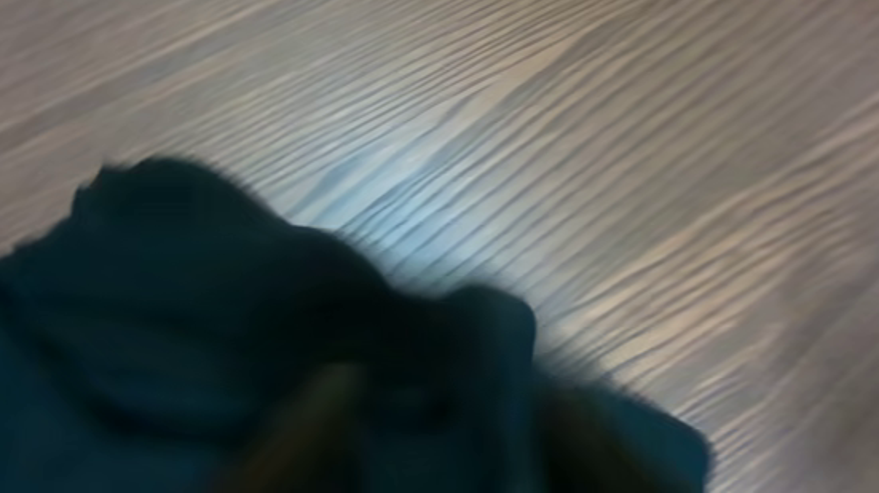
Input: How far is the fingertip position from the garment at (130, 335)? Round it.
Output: 8 inches.
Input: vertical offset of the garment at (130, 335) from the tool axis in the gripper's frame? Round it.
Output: Down: 3 inches.
